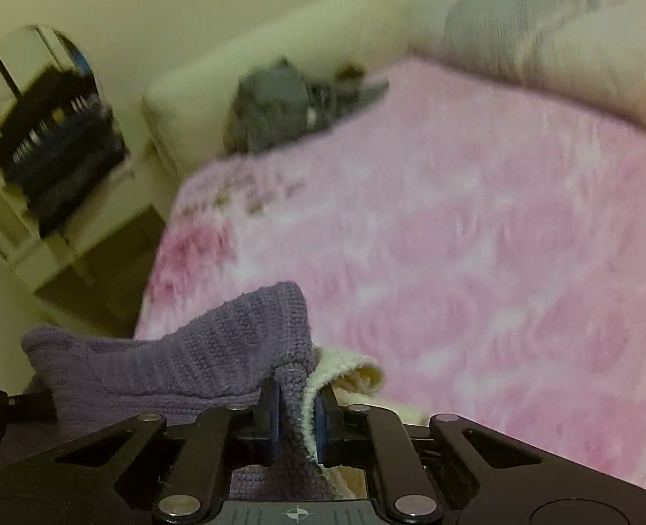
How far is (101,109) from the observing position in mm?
948

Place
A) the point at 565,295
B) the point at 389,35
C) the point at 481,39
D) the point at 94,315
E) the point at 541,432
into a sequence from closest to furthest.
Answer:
1. the point at 541,432
2. the point at 565,295
3. the point at 481,39
4. the point at 389,35
5. the point at 94,315

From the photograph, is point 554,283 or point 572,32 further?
point 572,32

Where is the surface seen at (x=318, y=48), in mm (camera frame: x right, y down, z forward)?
(-5, -610, 1033)

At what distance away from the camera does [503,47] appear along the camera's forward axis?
1.966 feet

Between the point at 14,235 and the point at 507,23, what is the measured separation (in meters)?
1.689

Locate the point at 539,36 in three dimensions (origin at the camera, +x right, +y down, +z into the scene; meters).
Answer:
(0.364, -0.383, 0.526)

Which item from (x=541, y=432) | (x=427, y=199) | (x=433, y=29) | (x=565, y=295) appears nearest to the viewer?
(x=541, y=432)

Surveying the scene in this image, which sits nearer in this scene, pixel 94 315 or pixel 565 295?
pixel 565 295

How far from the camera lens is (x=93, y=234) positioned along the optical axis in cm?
105.2

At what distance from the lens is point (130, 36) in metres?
1.075

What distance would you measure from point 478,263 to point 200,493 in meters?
0.323

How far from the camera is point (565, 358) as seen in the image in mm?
227

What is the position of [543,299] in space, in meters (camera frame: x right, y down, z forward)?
(0.168, 0.025, 0.274)

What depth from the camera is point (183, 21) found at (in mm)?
1095

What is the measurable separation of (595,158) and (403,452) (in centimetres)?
44.7

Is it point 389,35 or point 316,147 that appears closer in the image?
point 316,147

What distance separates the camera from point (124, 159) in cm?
102.7

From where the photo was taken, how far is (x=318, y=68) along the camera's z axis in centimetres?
104.7

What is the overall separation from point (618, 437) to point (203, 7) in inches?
55.83

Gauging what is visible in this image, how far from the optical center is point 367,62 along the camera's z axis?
1.066 meters

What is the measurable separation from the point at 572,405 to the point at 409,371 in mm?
122

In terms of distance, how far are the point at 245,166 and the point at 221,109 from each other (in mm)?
327
